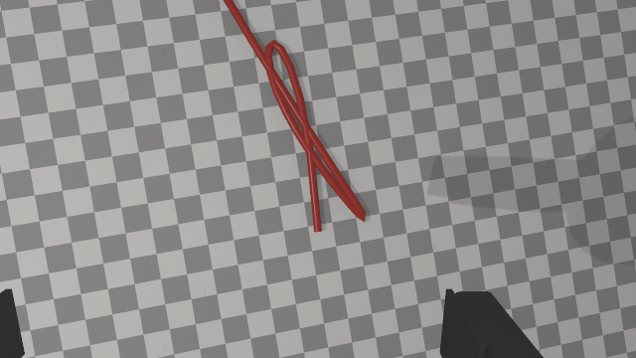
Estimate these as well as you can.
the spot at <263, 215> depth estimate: 293 millimeters
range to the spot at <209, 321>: 290 millimeters
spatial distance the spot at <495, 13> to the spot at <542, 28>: 39 millimeters
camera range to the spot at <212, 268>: 290 millimeters
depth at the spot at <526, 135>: 314 millimeters
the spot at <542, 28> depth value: 315 millimeters
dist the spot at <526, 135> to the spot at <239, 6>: 233 millimeters
